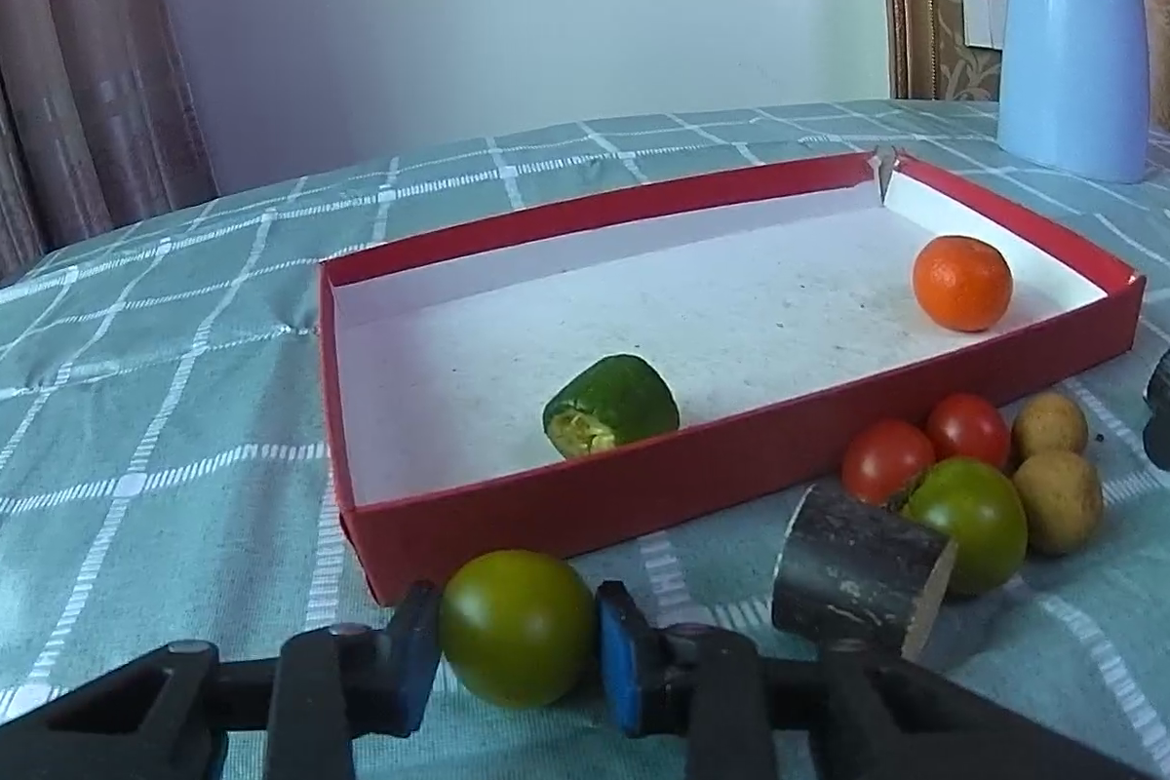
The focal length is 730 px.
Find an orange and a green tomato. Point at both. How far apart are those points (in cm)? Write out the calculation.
Orange: at (962, 283), depth: about 24.5 cm
Green tomato: at (516, 626), depth: about 13.3 cm
Offset across the image: about 19.8 cm
Depth offset = 24.5 - 13.3 = 11.2 cm
Distance = sqrt(offset across the image^2 + depth offset^2) = sqrt(19.8^2 + 11.2^2) = 22.7 cm
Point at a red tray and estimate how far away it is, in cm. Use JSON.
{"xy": [738, 478], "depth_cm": 18.8}
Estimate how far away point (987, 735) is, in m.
0.062
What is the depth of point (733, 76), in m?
1.059
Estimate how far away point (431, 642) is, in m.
0.129
